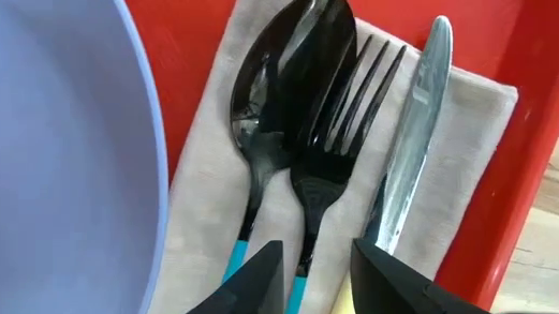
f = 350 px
Counting objects from the left edge of the photo, would the spoon @ 270,79 be counted before the knife @ 411,128?
Yes.

When shrinking the frame from the right edge only, which survives the crop longest, the spoon @ 270,79 or the knife @ 411,128?
The spoon.

